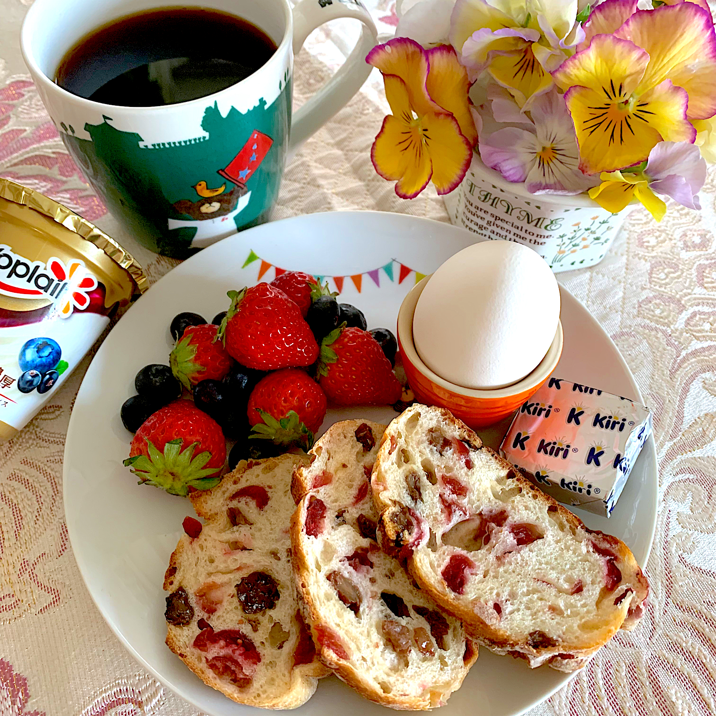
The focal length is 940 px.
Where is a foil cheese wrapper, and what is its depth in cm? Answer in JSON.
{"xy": [577, 442], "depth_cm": 29.3}
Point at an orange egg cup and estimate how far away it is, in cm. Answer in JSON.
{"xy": [457, 394], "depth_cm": 29.0}
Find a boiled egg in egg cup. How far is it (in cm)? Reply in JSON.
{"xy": [482, 332], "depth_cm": 28.3}
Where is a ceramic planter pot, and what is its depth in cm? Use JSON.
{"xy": [533, 217], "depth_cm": 32.3}
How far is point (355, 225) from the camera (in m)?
0.349
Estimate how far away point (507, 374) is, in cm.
28.9
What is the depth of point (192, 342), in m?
0.309
